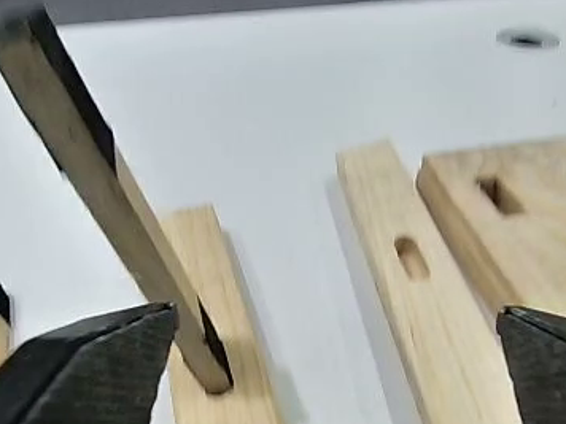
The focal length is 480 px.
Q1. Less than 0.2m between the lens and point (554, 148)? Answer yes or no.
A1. no

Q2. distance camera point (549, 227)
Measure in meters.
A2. 0.235

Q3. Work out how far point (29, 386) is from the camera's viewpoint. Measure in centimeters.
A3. 6.4

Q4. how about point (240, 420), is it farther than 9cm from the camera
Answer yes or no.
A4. yes

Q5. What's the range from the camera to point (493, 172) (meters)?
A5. 0.276

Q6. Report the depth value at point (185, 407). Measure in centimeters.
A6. 17.5

